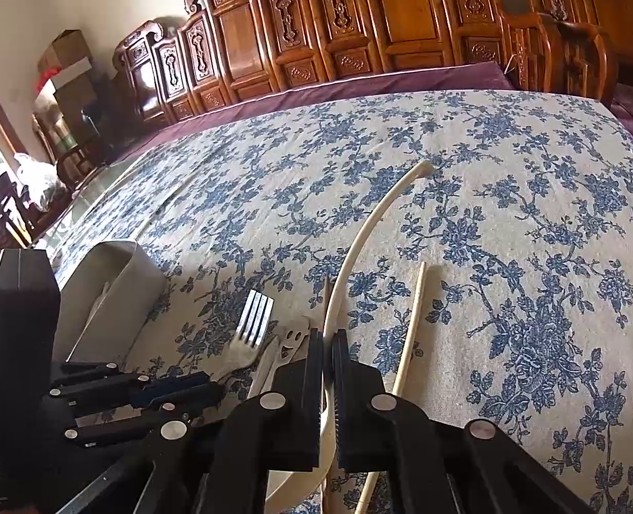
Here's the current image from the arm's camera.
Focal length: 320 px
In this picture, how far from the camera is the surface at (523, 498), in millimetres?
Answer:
42
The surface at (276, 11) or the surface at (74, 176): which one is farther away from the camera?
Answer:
surface at (74, 176)
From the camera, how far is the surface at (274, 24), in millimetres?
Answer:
1022
